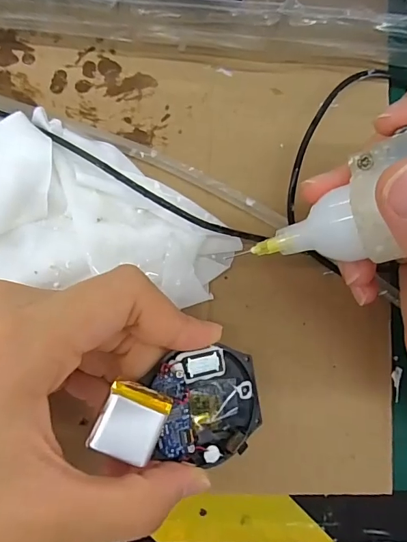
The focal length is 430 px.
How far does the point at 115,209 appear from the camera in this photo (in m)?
0.182

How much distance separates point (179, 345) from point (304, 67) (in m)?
0.152

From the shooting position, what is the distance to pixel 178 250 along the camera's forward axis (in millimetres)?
177

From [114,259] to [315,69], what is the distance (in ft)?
0.442

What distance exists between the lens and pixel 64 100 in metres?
0.197

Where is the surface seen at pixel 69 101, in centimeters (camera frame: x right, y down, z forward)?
(-6.2, -7.8, 19.7)

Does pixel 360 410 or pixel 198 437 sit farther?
pixel 360 410

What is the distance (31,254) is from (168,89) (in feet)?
0.330

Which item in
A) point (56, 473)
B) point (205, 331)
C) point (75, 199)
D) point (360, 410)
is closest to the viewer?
point (56, 473)

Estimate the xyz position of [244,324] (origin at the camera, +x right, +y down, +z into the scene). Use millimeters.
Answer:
(19, 25, 197)

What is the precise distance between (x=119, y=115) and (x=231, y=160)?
2.19 inches

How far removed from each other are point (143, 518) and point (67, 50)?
0.196 meters

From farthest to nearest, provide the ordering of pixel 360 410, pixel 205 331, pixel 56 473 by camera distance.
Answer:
pixel 360 410, pixel 205 331, pixel 56 473

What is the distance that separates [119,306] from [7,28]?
0.156 metres

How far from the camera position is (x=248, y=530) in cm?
19.0

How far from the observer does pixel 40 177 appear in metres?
0.169

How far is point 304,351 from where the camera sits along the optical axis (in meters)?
0.196

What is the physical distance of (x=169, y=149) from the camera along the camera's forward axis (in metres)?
0.200

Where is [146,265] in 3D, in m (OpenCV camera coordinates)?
(-0.023, -0.002, 0.177)

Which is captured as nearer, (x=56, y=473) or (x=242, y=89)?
(x=56, y=473)

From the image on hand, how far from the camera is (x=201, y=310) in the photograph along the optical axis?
19.5cm

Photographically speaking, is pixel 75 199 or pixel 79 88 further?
pixel 79 88

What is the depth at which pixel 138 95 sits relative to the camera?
0.201 metres
